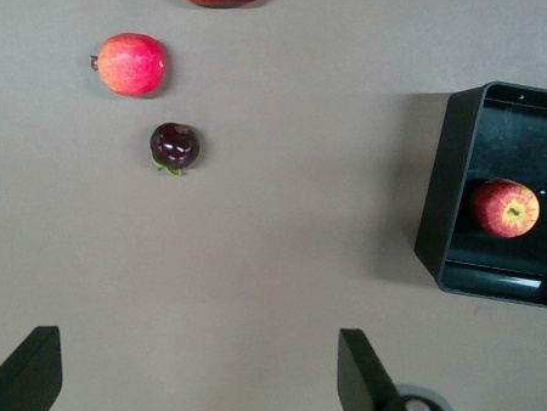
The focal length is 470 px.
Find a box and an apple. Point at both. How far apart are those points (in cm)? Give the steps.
Box: at (451, 181), depth ≈ 54.4 cm
Apple: at (506, 208), depth ≈ 55.7 cm
Gap across the image ≈ 7.9 cm
Depth gap = 55.7 − 54.4 = 1.3 cm
Straight-line distance = √(gap across the image² + depth gap²) = √(7.9² + 1.3²) = 8.0 cm
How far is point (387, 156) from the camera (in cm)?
61.9
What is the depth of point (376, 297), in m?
0.650
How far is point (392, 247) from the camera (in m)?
0.639
